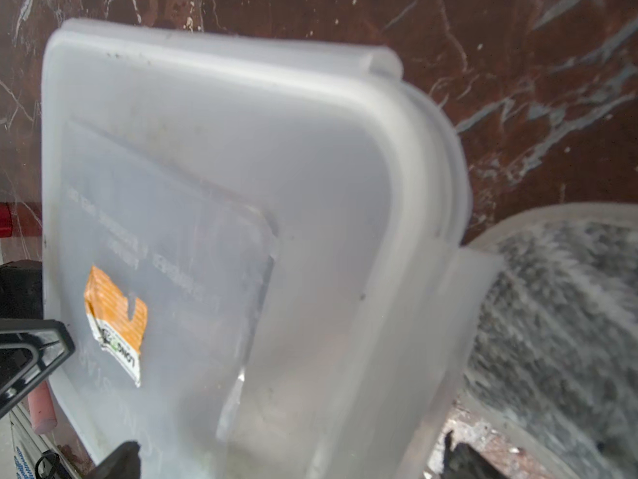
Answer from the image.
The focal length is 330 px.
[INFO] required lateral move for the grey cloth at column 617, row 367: right
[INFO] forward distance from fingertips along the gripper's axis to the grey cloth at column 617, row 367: 0.6 centimeters
